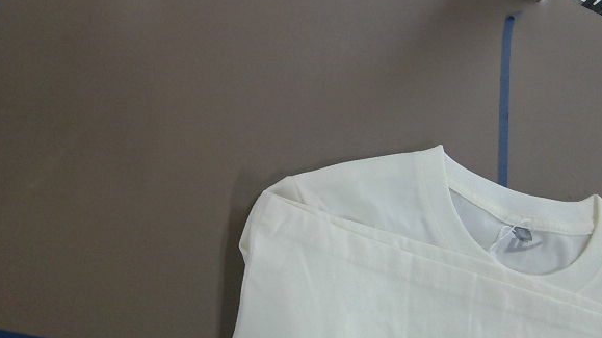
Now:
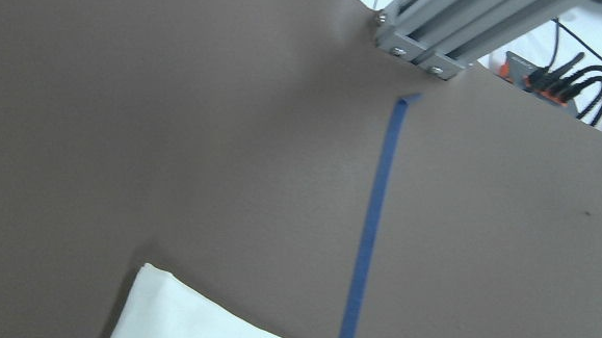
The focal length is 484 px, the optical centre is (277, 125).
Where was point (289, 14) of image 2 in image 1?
out of view
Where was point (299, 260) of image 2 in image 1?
[463, 129]
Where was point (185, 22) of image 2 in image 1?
out of view
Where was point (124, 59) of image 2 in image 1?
out of view
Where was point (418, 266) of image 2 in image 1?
[540, 135]
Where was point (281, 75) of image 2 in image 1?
[426, 1]
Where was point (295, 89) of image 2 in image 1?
[438, 11]
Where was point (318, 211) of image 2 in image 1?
[469, 96]
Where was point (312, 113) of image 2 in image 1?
[452, 28]
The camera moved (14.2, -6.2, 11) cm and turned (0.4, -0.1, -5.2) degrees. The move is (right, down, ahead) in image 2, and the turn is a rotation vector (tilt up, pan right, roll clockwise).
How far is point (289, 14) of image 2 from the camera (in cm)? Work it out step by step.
Match in image 1: out of view, so can't triangulate
Depth ≈ 34.1 cm
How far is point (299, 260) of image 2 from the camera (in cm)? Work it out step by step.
Match in image 1: (463, 129)
Lens distortion: small
Without the rotation = (463, 129) rotated by (-0.4, 0.1, 5.2) degrees = (463, 149)
Parallax in x = 463 - 299 = 164 px
Pixels from centre = 463 - 277 = 186 px
Depth = (focal length · move right - pixels from centre · move ahead) / parallax = (484 · 14.2 - 186 · 11) / 164 = (6872.8 - 2046) / 164 = 4826.8 / 164 = 29.4 cm
